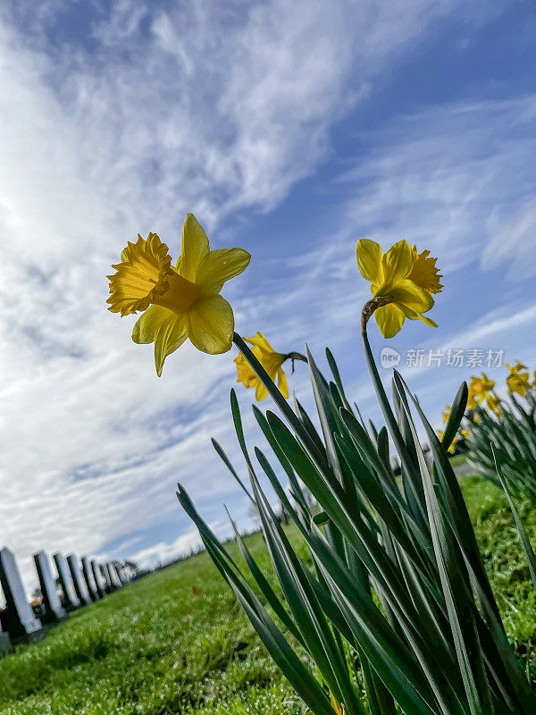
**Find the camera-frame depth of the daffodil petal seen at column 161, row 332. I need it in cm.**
39.7

